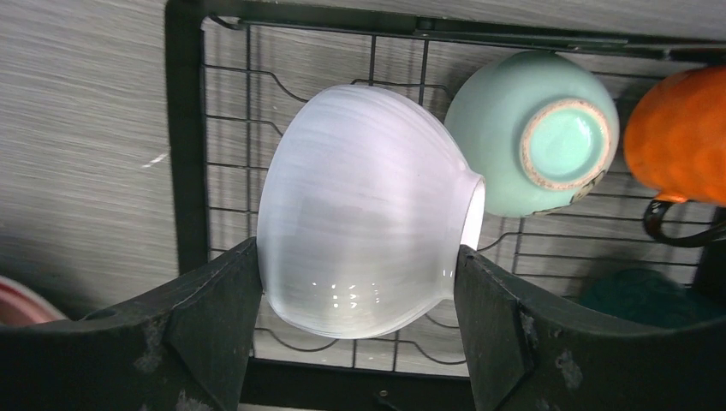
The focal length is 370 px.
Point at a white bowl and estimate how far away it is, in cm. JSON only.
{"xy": [371, 203], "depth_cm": 12.2}
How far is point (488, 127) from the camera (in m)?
0.228
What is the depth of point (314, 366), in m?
0.329
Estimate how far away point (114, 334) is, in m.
0.059
